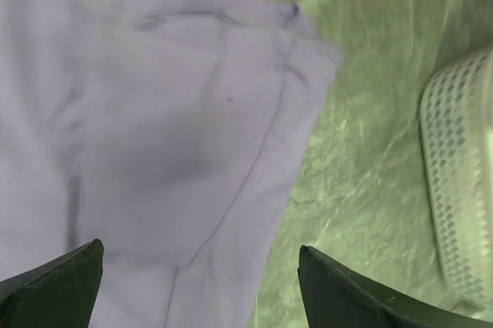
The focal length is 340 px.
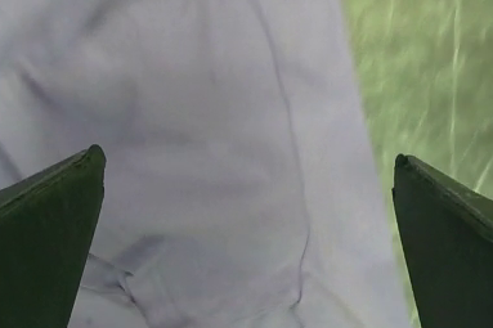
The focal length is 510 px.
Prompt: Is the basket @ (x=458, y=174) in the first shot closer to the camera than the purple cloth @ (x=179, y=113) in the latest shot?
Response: no

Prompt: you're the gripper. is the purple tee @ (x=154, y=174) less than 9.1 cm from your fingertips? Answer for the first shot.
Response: no

